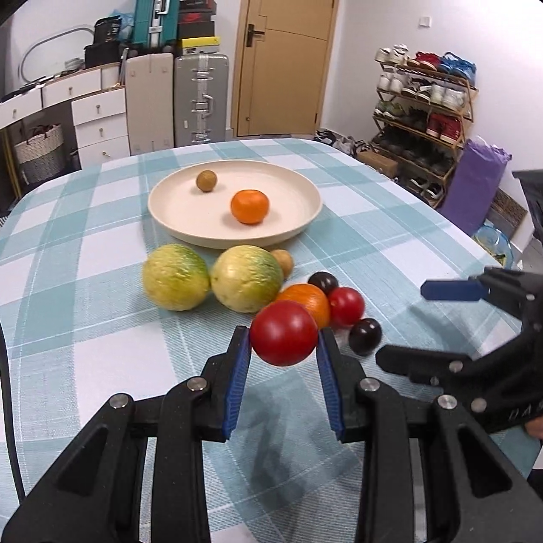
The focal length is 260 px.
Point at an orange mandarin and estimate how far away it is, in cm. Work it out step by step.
Location: (250, 206)
Edge pixels: (230, 207), (269, 207)
Span in the image = 269 − 230 = 39 px
Physical span ≈ 4.9 cm
Distance = focal length × physical span ÷ span in the image = 260 × 4.9 ÷ 39 = 32.7 cm
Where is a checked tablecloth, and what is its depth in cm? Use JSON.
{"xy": [78, 331], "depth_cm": 18.0}
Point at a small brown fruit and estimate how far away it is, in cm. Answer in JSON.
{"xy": [207, 181], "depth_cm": 36.2}
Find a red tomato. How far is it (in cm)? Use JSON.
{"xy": [284, 333], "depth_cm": 11.4}
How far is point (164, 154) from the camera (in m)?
0.508
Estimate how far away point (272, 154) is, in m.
0.544
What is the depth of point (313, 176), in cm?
47.3
